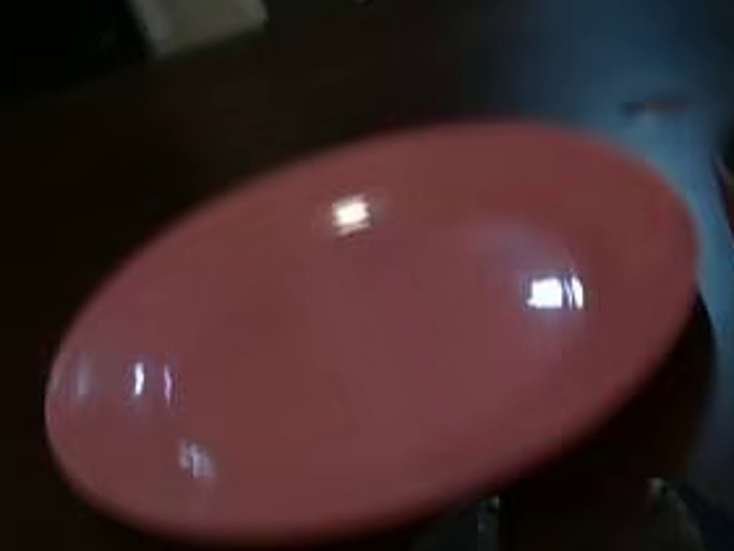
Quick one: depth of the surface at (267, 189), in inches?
17.0
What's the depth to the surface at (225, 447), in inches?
12.5
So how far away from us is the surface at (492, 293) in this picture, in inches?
13.6
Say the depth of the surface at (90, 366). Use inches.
13.8
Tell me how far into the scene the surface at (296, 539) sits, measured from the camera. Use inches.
10.3
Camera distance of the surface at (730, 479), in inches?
10.0
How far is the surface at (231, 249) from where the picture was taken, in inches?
16.1
